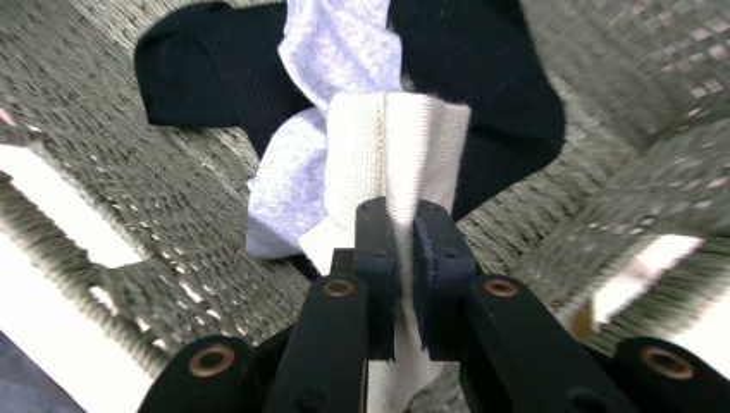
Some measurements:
Where along the depth axis is the black sock seen at <207, 69>, counting from the camera (meters)?
Answer:
approximately 0.223 m
Let me check the distance from the cream sock seen at <405, 143> to the grey sock seen at <293, 184>. Use meters.
Answer:
approximately 0.113 m
Less than 0.05 m between the lens and the cream sock seen at <405, 143>?
Answer:
no
How far is the grey sock seen at <293, 184> from me, looking through this camera (meters)?
Answer:
approximately 0.205 m
Need depth of point <403, 81> from the camera. Use meters.
Answer:
approximately 0.221 m
Report the depth value at point <62, 332>. Use meters.
Answer:
approximately 0.271 m
Need depth of point <179, 320> from the camera. Use meters.
Answer:
approximately 0.156 m
